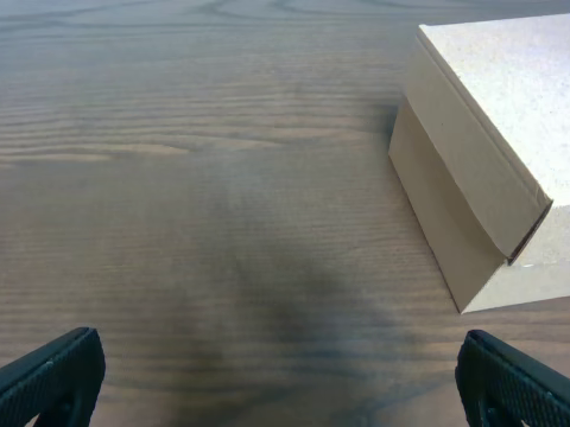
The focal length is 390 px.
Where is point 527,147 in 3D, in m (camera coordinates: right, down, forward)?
(0.096, -0.026, 0.154)

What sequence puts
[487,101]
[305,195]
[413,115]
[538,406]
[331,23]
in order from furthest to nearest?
[331,23], [305,195], [413,115], [487,101], [538,406]

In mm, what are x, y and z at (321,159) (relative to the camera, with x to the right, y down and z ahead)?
(27, -41, 297)

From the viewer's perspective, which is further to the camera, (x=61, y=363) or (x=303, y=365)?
(x=303, y=365)

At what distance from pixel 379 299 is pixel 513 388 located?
15.2 cm

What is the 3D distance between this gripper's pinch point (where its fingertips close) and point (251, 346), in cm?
12.1

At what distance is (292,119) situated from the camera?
0.327m

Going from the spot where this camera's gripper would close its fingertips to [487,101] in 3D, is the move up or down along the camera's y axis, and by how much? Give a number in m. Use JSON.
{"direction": "up", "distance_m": 0.084}

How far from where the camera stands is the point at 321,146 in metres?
0.306

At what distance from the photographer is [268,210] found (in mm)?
267

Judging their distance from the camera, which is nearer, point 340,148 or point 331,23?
point 340,148

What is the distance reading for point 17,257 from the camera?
24.5 cm

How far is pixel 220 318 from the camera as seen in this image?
0.719ft

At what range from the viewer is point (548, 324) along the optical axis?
21.5 centimetres

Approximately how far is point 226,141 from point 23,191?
15.6 cm

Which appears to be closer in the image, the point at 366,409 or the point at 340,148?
the point at 366,409

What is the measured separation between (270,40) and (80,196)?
254 millimetres

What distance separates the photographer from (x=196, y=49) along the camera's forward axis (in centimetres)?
40.2

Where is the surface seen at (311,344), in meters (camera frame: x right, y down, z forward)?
(0.014, 0.071, 0.209)

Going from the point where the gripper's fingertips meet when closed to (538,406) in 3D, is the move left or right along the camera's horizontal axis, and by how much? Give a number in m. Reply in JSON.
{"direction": "right", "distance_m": 0.047}

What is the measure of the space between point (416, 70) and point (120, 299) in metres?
0.220

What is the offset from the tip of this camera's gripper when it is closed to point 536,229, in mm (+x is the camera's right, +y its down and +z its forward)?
(99, -28, 53)

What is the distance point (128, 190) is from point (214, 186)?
63mm

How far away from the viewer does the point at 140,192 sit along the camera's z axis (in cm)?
27.8

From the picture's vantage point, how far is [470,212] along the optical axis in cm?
19.2

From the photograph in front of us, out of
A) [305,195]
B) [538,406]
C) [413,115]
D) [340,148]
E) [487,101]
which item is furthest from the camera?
[340,148]

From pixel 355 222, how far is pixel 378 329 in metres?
0.074
